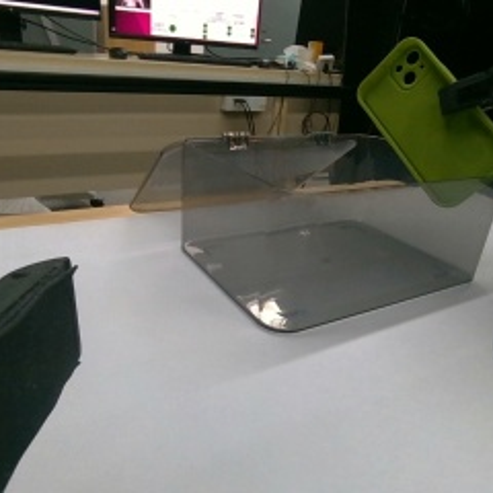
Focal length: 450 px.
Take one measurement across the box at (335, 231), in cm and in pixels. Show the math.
Real size ~ 25.6 cm
Endpoints: (182, 235), (488, 228)
Apparent size = sqrt((488 - 182)**2 + (235 - 228)**2) = 306 px
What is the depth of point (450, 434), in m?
0.226
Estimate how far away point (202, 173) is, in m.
0.345
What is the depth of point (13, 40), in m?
1.594
